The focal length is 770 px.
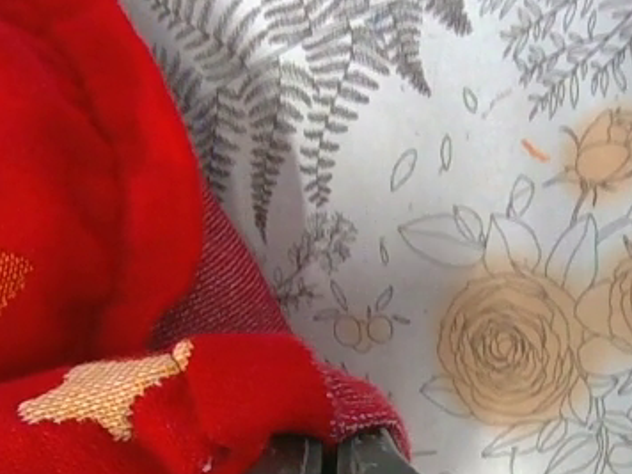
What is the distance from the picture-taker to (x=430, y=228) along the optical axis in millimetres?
215

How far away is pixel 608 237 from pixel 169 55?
0.153 m

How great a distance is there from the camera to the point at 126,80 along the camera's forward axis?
21.1 cm

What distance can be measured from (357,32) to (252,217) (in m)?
0.064

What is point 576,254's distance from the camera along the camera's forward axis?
7.68 inches

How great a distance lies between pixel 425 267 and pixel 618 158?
0.058 metres

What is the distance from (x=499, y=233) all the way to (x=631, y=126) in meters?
0.042

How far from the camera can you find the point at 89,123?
0.208 m

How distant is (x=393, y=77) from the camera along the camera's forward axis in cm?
22.2

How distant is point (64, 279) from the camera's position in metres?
0.191

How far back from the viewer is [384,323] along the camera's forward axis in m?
0.221

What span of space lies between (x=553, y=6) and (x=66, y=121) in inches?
5.02

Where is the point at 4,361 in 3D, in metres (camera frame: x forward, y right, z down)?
(0.184, -0.075, 0.030)

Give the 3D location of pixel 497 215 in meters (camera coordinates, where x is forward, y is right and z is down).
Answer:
(0.206, 0.049, -0.005)

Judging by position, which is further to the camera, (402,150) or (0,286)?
(402,150)

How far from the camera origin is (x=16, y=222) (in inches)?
7.39

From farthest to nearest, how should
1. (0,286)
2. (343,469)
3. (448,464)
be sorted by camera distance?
(448,464)
(0,286)
(343,469)

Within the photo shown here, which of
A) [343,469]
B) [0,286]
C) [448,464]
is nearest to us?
[343,469]

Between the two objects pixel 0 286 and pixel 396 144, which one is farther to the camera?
pixel 396 144

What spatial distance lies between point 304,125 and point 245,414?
5.16 inches

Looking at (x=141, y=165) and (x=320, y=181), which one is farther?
(x=320, y=181)

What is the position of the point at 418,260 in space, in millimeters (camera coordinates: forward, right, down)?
(217, 29, 7)

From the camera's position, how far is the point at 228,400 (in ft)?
0.404
